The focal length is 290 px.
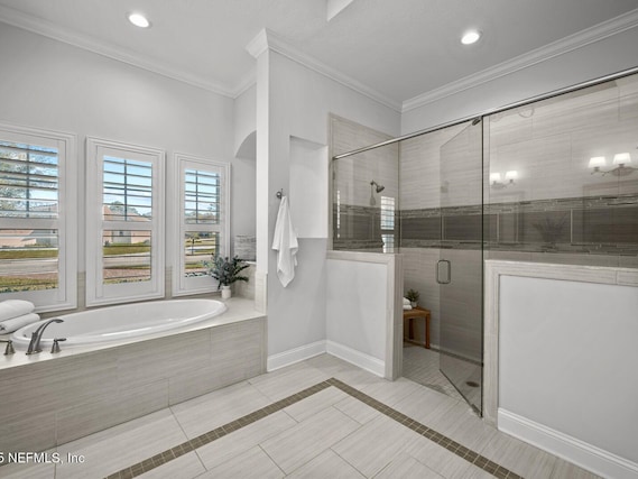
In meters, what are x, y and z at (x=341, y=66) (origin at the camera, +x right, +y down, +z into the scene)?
(0.23, -1.72, 2.92)

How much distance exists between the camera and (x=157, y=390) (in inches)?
79.9

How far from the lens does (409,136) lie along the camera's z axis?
2.42m

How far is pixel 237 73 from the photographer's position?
3.18 meters

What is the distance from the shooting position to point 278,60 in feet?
8.54

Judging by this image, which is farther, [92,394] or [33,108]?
[33,108]

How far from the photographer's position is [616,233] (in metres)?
1.48

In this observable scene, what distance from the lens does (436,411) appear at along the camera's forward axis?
202 cm

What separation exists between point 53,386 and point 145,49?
2.85 meters

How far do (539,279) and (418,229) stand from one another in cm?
137

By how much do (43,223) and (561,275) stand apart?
374 centimetres

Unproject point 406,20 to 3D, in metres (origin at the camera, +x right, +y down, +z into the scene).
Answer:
(0.68, -1.69, 2.27)

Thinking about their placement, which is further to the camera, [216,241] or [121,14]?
[216,241]

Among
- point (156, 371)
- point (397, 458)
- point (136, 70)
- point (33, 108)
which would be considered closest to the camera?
point (397, 458)

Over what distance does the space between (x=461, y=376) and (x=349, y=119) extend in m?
2.64

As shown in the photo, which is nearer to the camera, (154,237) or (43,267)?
(43,267)

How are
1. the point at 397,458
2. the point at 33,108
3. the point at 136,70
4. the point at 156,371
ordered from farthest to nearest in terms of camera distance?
the point at 136,70
the point at 33,108
the point at 156,371
the point at 397,458

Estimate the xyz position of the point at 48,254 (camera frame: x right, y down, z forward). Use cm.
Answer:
(-228, 12, 251)

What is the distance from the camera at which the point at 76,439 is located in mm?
1759

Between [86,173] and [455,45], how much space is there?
3461 mm

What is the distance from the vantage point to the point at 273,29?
2439 mm

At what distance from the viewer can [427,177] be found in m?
3.10

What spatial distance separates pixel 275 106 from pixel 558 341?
2.62 m
